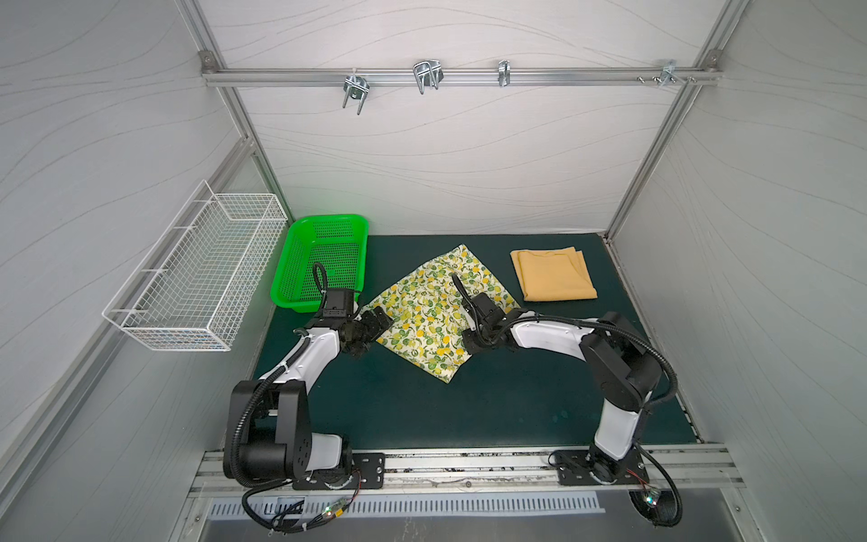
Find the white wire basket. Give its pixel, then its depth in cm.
(189, 291), 69.0 cm
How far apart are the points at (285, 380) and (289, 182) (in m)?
0.805
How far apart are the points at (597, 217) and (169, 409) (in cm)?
134.4
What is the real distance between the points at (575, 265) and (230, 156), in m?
1.091
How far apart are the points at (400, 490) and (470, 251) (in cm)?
73.6
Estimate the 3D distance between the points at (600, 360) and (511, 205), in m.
0.776
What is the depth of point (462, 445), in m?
0.799
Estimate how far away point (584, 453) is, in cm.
77.5
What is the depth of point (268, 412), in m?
0.468
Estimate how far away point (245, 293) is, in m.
0.659
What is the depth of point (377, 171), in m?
1.054
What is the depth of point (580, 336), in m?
0.542
